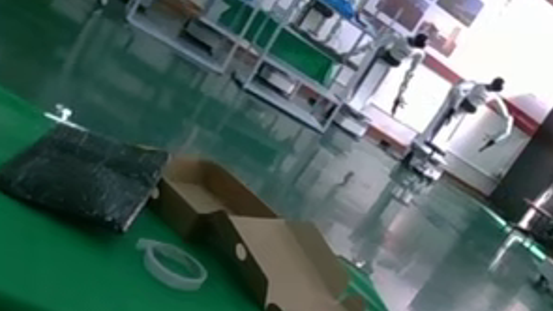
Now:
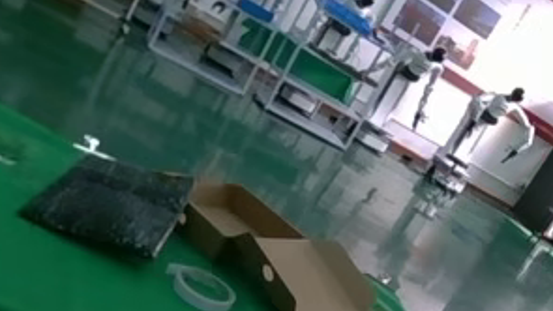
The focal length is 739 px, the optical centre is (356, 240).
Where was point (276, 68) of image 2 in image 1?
[256, 47]
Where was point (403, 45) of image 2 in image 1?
[386, 30]
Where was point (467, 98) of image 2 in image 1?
[447, 85]
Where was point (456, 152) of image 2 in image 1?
[434, 139]
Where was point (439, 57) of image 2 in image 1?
[421, 43]
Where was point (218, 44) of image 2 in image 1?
[198, 19]
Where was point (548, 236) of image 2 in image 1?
[522, 227]
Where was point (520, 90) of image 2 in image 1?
[500, 80]
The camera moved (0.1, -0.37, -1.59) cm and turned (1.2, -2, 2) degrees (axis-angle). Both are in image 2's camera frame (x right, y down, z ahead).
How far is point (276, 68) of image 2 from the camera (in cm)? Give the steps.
Match in image 1: (256, 47)
Lens distortion: small
With the camera's turn undone = (256, 47) rotated by (-1.2, 2, -2) degrees = (276, 67)
Parallax in y = 67 - 68 = -1 px, too small to triangulate
Depth ≈ 705.0 cm
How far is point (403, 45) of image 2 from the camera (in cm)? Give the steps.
Match in image 1: (386, 30)
Lens distortion: small
With the camera's turn undone = (386, 30) rotated by (-1.2, 2, -2) degrees = (405, 45)
Parallax in x = 405 - 403 = 2 px, too small to triangulate
Depth ≈ 794.8 cm
